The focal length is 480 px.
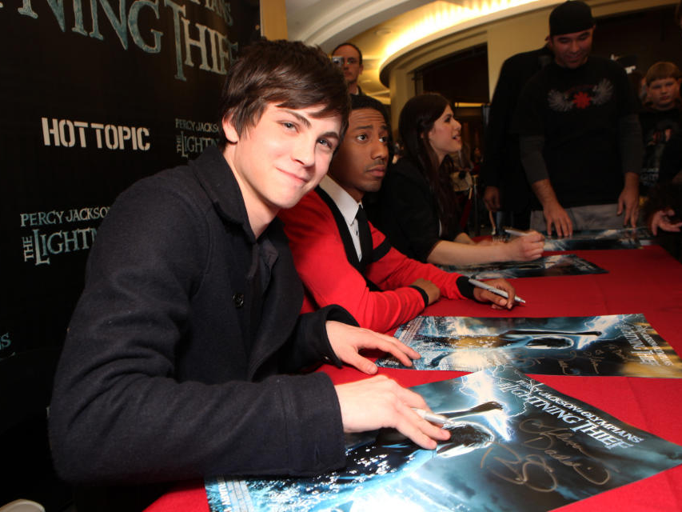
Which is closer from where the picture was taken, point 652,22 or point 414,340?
point 414,340

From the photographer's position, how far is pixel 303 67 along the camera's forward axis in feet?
2.82

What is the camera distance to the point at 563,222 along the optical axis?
7.10 feet

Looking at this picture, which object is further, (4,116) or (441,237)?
(441,237)

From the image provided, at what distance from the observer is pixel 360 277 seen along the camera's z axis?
1172 millimetres

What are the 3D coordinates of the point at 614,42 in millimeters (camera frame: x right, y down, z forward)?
(3914, -3048, 6774)

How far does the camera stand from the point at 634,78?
15.3 feet

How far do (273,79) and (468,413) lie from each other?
0.64m

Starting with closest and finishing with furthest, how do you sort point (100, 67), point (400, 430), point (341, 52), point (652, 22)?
point (400, 430)
point (100, 67)
point (341, 52)
point (652, 22)

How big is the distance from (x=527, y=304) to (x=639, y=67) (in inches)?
278

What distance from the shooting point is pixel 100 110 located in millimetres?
1643

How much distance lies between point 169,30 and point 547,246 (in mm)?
1866

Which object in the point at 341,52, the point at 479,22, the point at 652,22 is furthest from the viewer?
the point at 479,22

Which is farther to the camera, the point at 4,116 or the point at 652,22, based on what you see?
the point at 652,22

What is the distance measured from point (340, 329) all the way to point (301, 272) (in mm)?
286

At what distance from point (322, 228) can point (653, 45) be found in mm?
7372

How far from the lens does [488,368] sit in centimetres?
81

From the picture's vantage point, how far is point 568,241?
204cm

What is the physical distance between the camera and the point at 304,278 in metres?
1.18

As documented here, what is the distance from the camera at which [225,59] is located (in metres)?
2.64

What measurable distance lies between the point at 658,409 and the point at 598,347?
0.23 metres

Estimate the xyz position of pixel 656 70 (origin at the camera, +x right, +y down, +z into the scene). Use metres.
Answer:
(2.44, -1.44, 3.66)

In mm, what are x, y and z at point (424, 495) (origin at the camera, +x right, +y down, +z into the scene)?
(86, 246, 489)
